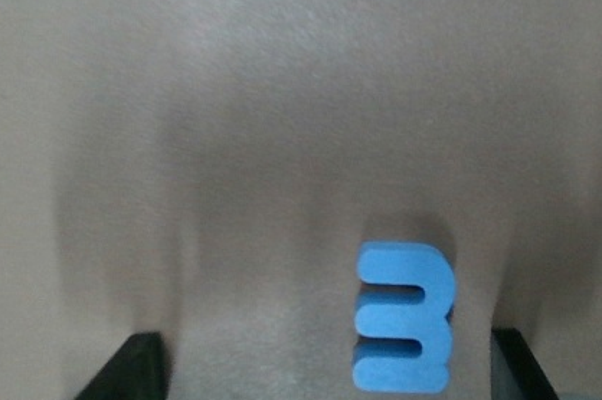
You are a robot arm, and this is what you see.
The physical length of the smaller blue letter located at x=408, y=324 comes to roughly 4 cm.
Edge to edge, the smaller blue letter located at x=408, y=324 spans 2 cm.
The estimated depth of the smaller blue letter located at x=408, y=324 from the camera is 14 cm.
